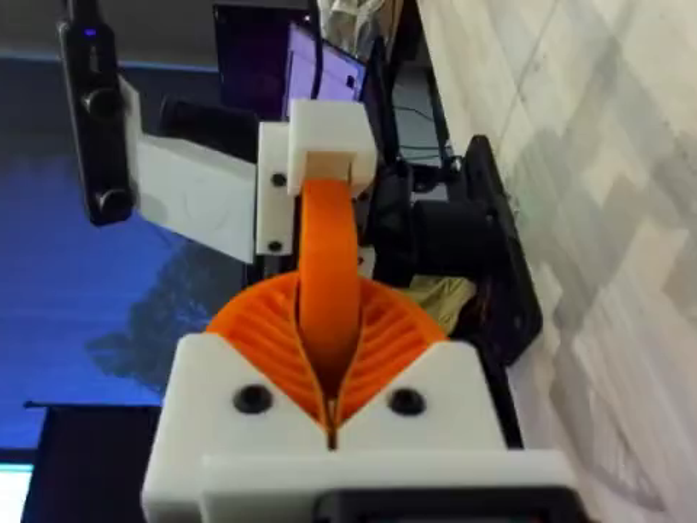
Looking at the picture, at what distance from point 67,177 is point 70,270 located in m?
0.513

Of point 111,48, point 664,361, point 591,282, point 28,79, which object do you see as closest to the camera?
point 664,361

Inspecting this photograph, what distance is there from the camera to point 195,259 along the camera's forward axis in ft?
7.846

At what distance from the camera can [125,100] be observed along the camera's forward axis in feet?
0.981

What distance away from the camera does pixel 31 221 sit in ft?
7.534

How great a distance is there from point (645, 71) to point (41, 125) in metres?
2.902

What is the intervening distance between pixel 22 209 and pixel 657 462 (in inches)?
103.78

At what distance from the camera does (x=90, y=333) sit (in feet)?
6.929

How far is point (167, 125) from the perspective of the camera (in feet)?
1.073

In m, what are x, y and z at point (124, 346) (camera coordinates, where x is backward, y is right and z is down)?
(-2.119, -0.914, 0.346)

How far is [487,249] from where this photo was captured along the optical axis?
413mm

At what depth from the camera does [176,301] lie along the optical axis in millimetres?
2270

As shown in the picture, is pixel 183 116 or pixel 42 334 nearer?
pixel 183 116

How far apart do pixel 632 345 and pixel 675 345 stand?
0.097ft

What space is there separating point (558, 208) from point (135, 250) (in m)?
2.271

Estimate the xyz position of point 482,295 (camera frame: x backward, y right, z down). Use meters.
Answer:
(-0.444, 0.110, 0.028)

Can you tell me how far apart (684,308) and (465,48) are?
38.0 centimetres

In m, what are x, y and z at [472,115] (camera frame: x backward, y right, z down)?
(-0.515, 0.118, -0.140)

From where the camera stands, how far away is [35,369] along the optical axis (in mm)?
1996

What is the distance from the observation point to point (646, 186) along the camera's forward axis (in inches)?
10.72

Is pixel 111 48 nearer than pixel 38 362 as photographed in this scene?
Yes

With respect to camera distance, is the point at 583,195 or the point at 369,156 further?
the point at 583,195

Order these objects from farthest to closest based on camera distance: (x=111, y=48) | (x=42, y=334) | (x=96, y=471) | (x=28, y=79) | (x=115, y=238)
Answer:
1. (x=28, y=79)
2. (x=115, y=238)
3. (x=42, y=334)
4. (x=96, y=471)
5. (x=111, y=48)
